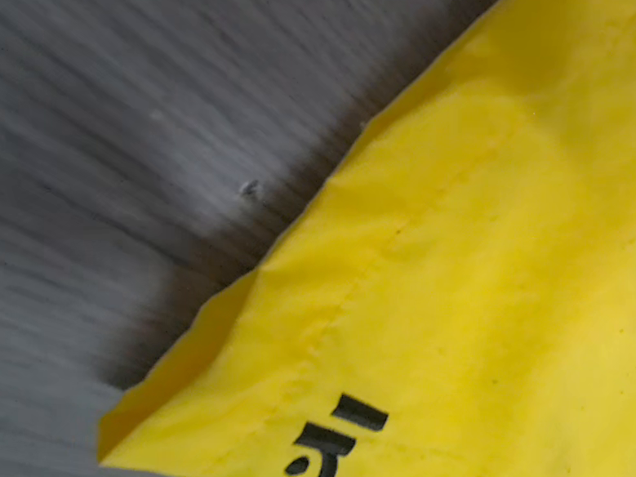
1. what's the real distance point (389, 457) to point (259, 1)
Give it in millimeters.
122 mm
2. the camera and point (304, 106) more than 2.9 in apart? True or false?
true
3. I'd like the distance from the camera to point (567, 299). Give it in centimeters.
15 cm
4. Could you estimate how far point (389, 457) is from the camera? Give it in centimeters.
16 cm
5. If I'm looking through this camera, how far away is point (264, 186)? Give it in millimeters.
123 mm
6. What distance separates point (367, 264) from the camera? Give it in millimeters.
131 mm
